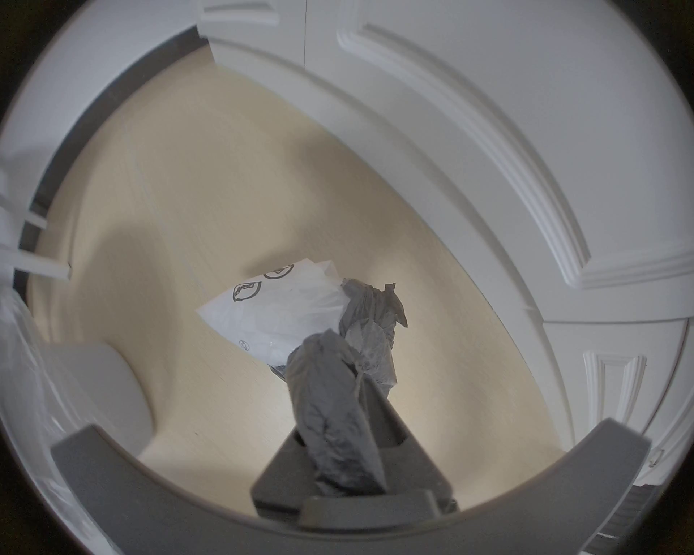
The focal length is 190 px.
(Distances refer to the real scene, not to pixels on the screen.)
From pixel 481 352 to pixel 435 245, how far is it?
0.177 meters

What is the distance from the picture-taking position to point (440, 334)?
0.226m

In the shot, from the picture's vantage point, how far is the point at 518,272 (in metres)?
0.152

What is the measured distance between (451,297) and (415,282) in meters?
0.060

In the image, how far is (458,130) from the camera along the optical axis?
4.13 inches

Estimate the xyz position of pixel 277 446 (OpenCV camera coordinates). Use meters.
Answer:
(-0.087, 0.211, 0.178)

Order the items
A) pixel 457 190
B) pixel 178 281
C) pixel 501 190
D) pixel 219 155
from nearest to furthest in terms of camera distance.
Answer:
pixel 501 190
pixel 457 190
pixel 178 281
pixel 219 155

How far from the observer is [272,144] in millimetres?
219

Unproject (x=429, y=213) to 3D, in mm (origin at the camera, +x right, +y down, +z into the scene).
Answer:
(104, -82, 217)

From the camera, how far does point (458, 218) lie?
0.182 meters

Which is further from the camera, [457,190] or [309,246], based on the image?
[309,246]

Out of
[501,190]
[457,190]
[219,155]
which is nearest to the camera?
[501,190]

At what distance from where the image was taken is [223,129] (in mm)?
209

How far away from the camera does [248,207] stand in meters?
0.206

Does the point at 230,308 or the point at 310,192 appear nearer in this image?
the point at 230,308

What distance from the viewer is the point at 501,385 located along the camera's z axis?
236 millimetres

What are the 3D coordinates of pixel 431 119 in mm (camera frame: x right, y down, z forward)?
(68, -127, 114)

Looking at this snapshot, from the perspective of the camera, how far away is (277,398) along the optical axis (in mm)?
187

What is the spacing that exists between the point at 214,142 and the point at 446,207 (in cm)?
33.5

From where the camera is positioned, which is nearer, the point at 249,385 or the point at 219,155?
the point at 249,385

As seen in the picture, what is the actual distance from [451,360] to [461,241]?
0.525 ft

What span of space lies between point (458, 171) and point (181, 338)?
34.5 centimetres

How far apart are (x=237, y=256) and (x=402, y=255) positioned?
0.199m
